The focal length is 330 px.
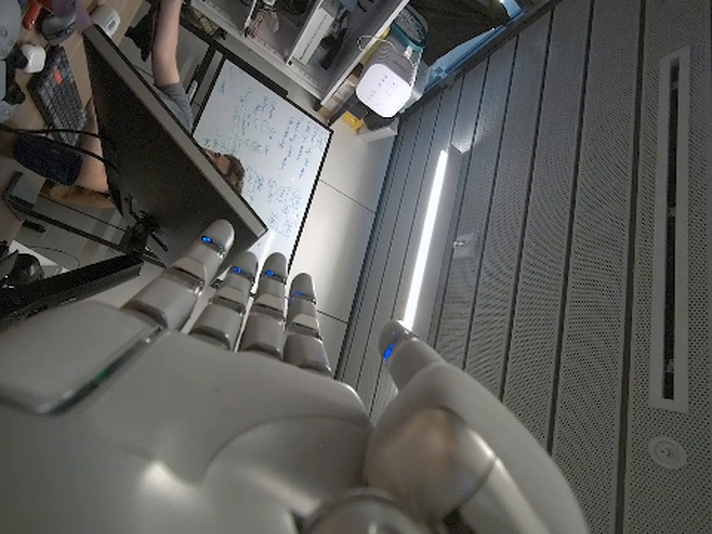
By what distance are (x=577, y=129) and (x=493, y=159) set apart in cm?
41.9

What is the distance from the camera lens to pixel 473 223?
1877 mm

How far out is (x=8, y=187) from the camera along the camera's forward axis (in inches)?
27.13

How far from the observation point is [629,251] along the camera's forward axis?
1239 millimetres

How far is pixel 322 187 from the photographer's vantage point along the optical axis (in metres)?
2.549

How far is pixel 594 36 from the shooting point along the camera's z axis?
1.706 meters

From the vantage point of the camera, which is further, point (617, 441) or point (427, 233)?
point (427, 233)

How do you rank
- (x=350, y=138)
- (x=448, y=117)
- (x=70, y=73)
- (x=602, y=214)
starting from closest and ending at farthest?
(x=70, y=73)
(x=602, y=214)
(x=448, y=117)
(x=350, y=138)

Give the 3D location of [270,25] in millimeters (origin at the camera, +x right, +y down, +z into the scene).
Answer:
(-570, -1465, 2158)

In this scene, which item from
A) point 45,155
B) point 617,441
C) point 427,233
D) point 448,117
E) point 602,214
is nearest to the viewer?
point 45,155

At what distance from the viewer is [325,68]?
2413 mm

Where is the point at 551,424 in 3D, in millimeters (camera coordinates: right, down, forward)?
(684, 520, 1221)

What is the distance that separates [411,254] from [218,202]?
178.3cm

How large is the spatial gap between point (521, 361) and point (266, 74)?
2168 mm

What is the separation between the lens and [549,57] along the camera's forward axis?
1887 mm

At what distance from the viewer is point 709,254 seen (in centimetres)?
107.5

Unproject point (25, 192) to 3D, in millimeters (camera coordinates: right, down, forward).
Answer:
(-832, -174, 760)

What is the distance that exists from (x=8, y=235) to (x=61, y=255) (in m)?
1.074

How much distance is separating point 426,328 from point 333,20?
1741mm

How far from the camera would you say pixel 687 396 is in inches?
39.13

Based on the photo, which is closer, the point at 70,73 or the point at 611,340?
the point at 70,73

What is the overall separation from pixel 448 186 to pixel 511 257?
24.40 inches

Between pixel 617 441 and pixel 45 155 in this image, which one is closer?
pixel 45 155
